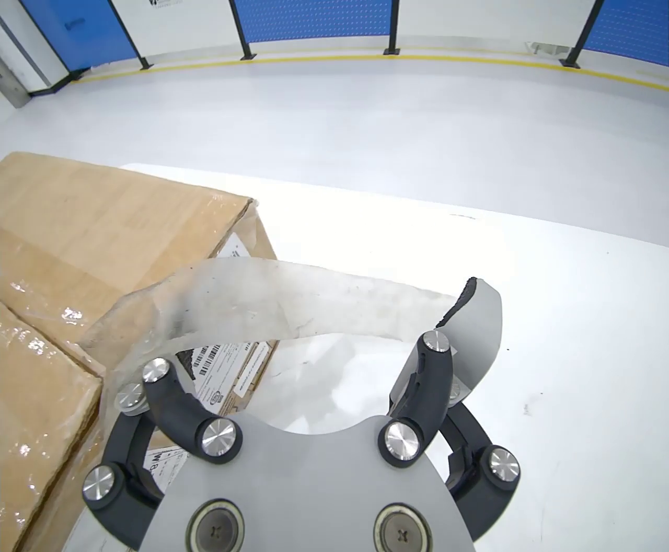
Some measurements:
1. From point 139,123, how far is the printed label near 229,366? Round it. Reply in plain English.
Around 2.6m, point to point.
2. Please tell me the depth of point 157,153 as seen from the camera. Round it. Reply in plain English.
Roughly 1.7m from the viewpoint.
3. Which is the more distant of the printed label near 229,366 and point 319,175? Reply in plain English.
Point 319,175 is the farther one.
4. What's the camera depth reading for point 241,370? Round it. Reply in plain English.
That's 0.2m.
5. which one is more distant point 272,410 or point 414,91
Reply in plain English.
The farther one is point 414,91.
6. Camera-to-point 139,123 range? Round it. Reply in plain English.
The camera is 2.0m from point 139,123.
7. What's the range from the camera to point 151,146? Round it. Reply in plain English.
Maybe 1.8m.
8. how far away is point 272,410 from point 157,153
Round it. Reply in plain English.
Just about 2.1m.
